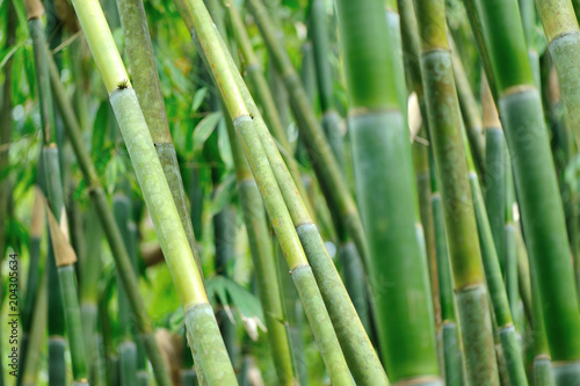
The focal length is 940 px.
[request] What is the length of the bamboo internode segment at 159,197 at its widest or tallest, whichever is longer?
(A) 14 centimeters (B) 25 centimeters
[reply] B
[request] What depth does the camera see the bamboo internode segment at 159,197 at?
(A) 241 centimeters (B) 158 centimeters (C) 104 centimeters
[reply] C
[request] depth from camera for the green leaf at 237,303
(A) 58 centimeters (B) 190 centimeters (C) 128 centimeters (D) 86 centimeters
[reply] B
